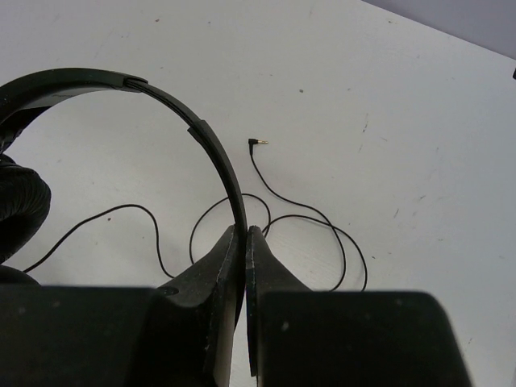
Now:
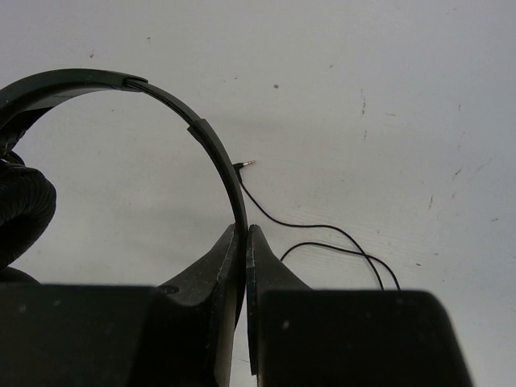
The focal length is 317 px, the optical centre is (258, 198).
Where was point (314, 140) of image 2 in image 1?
[319, 140]
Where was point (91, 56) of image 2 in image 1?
[157, 20]
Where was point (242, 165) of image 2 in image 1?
[256, 142]
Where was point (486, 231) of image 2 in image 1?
[432, 246]
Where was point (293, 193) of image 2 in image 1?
[291, 175]
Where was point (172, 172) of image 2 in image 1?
hidden
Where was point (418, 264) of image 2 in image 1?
[373, 257]
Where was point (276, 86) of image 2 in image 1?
[301, 91]
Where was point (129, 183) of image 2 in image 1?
[157, 128]
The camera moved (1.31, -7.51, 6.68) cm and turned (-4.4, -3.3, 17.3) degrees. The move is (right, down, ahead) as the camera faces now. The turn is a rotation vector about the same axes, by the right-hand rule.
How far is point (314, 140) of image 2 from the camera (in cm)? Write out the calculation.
Match in image 1: (319, 140)
Lens distortion: small
Corrected for the turn = (319, 140) rotated by (4.4, 3.3, -17.3) degrees = (315, 95)
Parallax in y = 95 - 140 = -45 px
Pixels from centre = 95 - 198 = -103 px
Depth = (focal length * move down - pixels from centre * move ahead) / parallax = (317 * (-7.51) - (-103) * 6.68) / (-45) = (-2380.67 - (-688.04)) / (-45) = -1692.63 / (-45) = 37.6 cm
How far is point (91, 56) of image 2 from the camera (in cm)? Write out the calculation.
Match in image 1: (157, 20)
Lens distortion: small
Corrected for the turn = (157, 20) rotated by (4.4, 3.3, -17.3) degrees = (120, 28)
Parallax in x = 120 - 91 = 29 px
Pixels from centre = 120 - 258 = -138 px
Depth = (focal length * move right - pixels from centre * move ahead) / parallax = (317 * 1.31 - (-138) * 6.68) / 29 = (415.27 - (-921.84)) / 29 = 1337.11 / 29 = 46.1 cm
